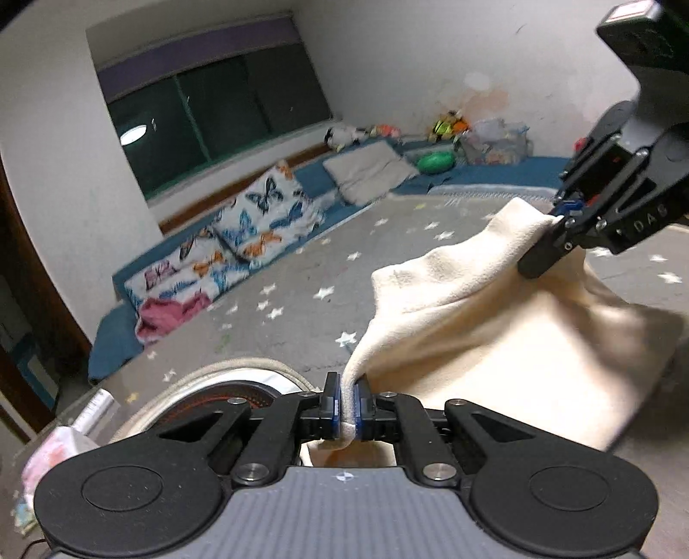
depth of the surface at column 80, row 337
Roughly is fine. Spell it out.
One hundred forty-seven centimetres.

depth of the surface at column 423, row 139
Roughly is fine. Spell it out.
Two hundred twenty-five centimetres.

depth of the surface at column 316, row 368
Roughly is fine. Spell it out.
Thirty centimetres.

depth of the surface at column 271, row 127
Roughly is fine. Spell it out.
Two hundred sixty-three centimetres.

